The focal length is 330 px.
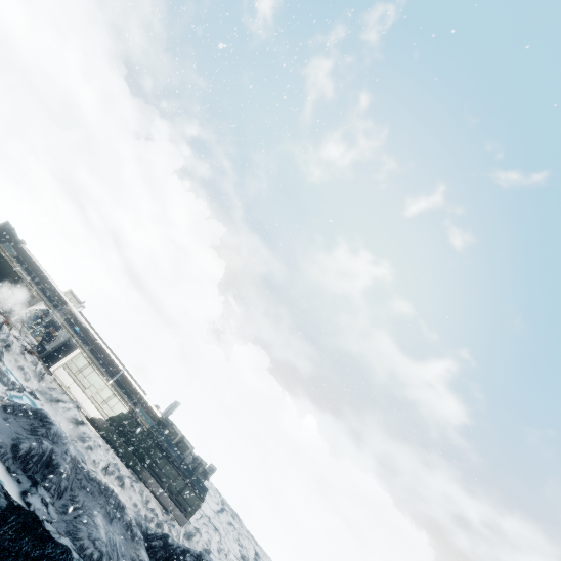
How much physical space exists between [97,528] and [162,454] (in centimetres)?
1821

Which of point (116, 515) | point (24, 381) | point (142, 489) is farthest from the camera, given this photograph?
point (142, 489)

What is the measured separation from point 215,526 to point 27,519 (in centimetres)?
4135

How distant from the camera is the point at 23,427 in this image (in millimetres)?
14391

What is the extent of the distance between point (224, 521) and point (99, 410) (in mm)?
30912

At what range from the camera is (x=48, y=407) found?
2316cm

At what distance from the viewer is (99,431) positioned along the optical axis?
28587 mm

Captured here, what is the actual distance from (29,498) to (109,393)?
18.9 meters

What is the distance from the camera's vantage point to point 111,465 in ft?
84.0

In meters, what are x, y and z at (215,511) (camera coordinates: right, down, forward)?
(-9.52, 32.87, 47.84)

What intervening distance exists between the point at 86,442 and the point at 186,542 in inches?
564

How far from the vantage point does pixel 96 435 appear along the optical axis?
26.9 m

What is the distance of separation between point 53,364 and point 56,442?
16.3m

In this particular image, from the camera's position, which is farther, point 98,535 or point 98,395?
point 98,395

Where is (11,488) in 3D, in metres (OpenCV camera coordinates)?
(-9.63, 7.40, 11.65)

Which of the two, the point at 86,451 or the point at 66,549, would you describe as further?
the point at 86,451

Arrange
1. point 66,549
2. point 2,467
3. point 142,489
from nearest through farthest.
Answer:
point 66,549
point 2,467
point 142,489

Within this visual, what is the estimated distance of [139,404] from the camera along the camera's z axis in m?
31.5

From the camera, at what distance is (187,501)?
30.7 meters

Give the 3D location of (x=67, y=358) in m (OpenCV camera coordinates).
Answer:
(-19.03, 6.88, 28.65)

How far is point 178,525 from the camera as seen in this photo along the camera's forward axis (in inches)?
1176

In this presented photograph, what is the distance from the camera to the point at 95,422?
93.7 ft

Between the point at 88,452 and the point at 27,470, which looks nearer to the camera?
the point at 27,470
